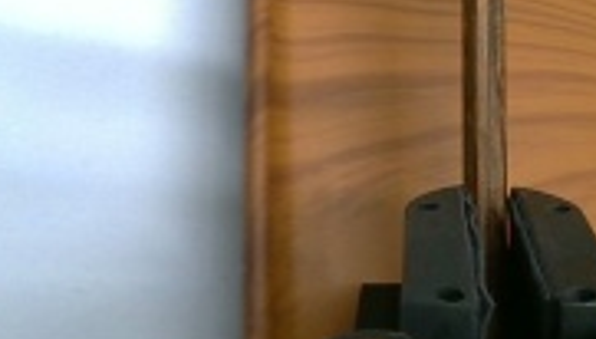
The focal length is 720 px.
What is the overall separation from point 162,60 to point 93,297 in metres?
0.040

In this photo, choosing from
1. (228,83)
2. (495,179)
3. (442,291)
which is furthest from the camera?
(228,83)

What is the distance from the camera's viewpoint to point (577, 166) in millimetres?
138

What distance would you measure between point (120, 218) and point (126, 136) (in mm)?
13

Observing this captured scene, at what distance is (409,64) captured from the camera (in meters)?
0.134

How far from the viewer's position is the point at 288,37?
0.127m

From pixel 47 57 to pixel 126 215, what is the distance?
0.026 meters

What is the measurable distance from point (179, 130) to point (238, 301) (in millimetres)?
29

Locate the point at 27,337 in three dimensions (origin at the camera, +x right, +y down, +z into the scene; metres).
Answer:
(-0.035, 0.022, 0.101)

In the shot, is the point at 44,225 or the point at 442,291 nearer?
the point at 442,291

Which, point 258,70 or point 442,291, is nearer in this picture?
point 442,291

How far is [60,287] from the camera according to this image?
104 millimetres

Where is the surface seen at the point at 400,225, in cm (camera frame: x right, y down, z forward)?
(1.7, 0.9, 11.9)

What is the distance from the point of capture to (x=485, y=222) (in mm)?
100

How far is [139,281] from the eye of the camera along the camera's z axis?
10.8 centimetres

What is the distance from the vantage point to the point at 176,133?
118 mm

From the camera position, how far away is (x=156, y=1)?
0.126 metres

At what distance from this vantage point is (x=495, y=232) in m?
0.100

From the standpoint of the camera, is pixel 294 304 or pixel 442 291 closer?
pixel 442 291

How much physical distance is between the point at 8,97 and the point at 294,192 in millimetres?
42

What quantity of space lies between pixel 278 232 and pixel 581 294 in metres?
0.051

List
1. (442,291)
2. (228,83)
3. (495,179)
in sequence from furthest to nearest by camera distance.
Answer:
(228,83) → (495,179) → (442,291)

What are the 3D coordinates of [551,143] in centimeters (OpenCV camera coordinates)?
(5.0, -0.6, 13.7)
